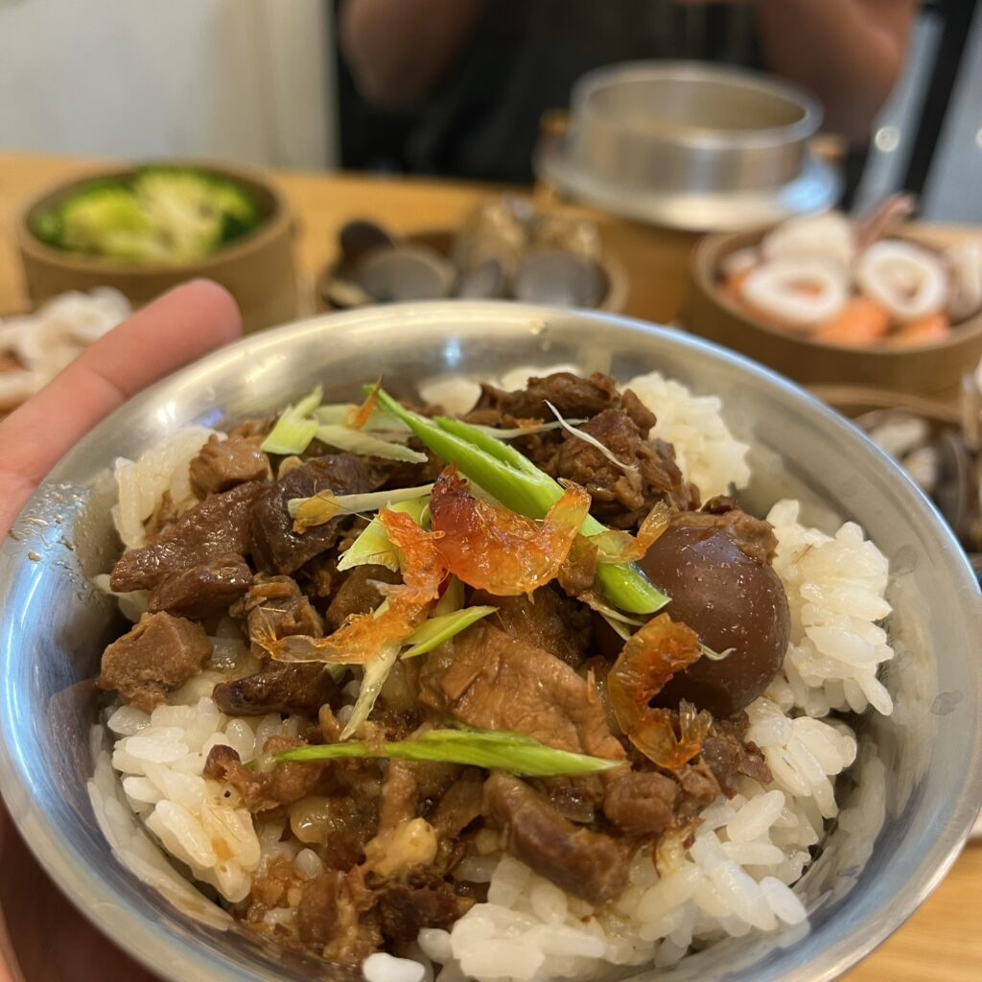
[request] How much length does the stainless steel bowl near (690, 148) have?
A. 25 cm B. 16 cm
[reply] B
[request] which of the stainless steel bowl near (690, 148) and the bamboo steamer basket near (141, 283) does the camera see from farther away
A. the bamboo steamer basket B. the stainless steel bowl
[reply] B
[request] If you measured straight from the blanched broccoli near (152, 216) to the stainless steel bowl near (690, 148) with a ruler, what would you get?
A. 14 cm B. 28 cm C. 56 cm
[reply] B
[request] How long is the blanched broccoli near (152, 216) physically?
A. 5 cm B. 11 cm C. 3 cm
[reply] B
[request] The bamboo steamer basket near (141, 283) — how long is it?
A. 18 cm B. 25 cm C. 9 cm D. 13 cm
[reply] D
